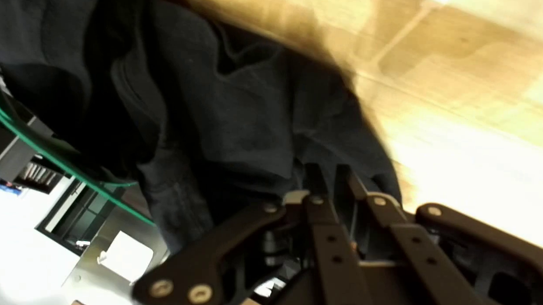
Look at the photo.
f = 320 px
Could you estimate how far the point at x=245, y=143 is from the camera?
194 millimetres

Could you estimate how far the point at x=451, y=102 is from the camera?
156 millimetres

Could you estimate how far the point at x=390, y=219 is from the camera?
113 millimetres

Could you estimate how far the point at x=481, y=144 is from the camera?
173 millimetres

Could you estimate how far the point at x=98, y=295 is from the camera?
1695 millimetres

